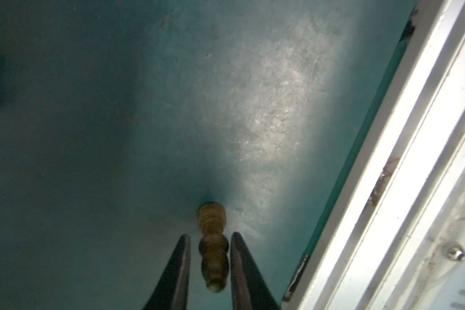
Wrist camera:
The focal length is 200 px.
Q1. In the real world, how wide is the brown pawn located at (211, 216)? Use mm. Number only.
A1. 13

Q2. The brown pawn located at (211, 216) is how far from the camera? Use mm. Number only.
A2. 106

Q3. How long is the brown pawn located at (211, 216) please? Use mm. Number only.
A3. 42

